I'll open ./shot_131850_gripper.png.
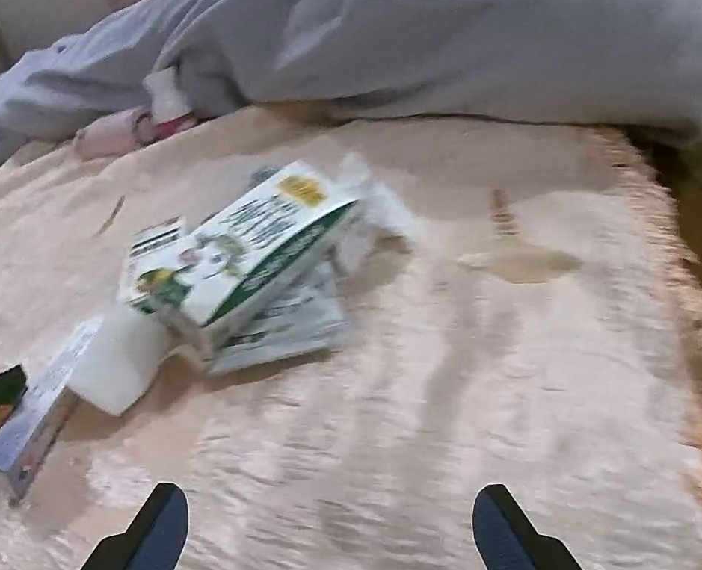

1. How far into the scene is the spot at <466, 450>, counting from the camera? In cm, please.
about 16.4 centimeters
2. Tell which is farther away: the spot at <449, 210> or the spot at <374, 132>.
the spot at <374, 132>
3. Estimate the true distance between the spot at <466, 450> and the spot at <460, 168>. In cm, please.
about 22.2 centimeters
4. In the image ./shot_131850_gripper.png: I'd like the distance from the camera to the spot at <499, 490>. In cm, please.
about 10.0 centimeters
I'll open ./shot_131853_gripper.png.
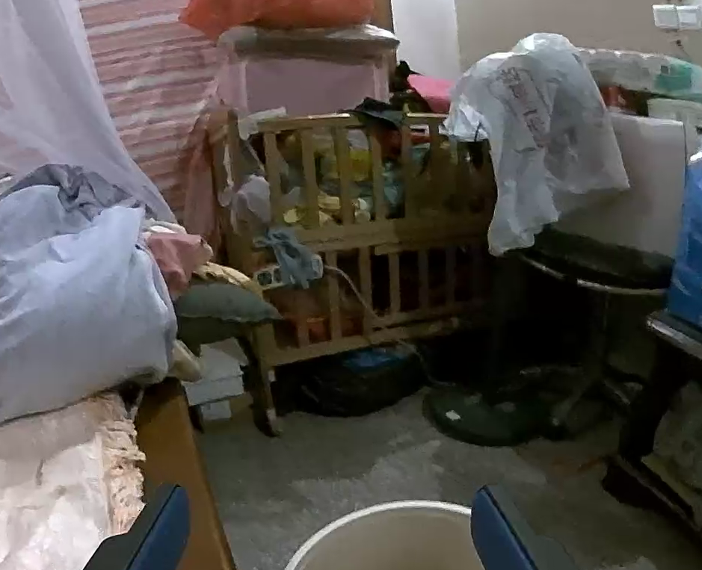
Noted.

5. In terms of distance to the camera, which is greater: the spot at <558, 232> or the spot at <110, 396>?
the spot at <558, 232>
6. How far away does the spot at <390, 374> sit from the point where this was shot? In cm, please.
about 124.8 centimeters
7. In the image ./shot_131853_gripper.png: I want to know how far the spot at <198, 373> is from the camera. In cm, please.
about 59.5 centimeters
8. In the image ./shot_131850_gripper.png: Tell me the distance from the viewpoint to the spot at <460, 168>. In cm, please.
about 32.5 centimeters
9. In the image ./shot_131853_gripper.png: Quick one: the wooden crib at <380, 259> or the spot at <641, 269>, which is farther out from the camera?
the wooden crib at <380, 259>
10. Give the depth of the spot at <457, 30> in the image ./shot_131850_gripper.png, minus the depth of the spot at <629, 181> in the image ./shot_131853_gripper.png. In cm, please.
-66.1 centimeters
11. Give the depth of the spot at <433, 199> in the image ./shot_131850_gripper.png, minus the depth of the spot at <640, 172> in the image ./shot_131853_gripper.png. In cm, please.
-59.4 centimeters
